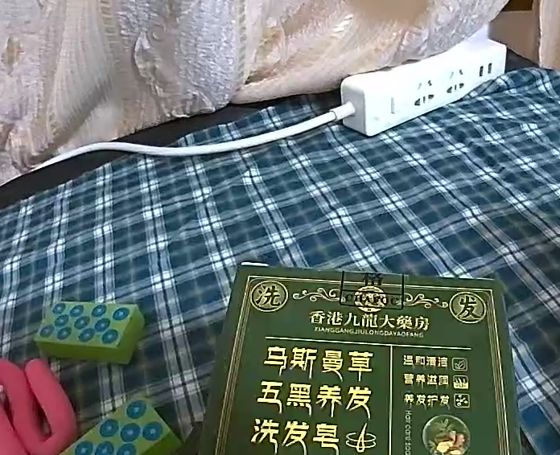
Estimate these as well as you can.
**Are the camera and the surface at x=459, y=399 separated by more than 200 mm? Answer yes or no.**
no

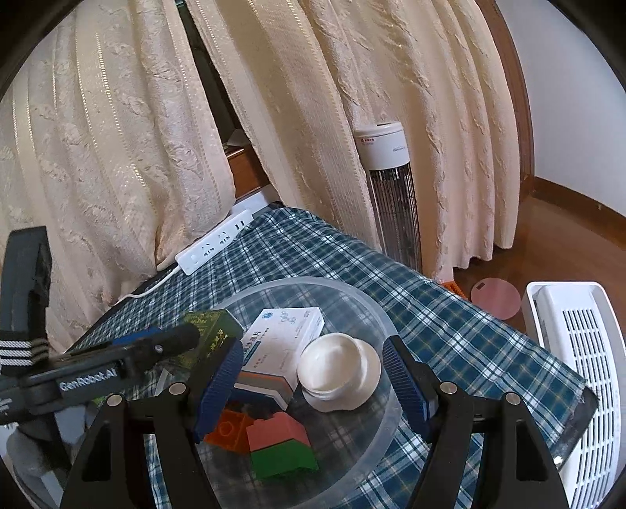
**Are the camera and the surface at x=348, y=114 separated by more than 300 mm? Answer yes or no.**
yes

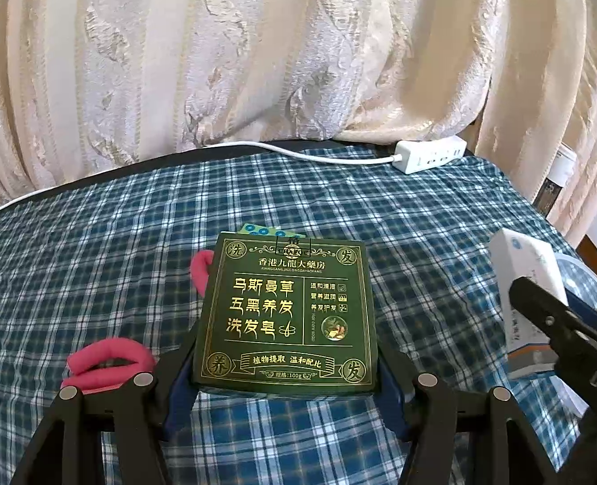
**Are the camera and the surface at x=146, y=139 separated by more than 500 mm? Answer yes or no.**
no

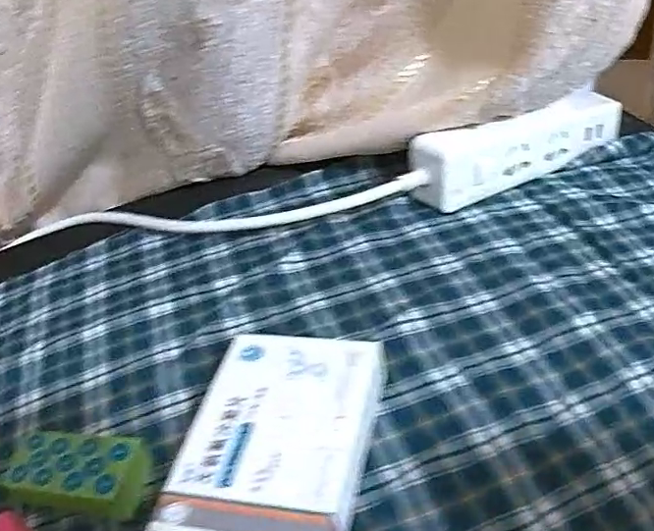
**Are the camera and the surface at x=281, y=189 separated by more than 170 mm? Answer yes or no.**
yes

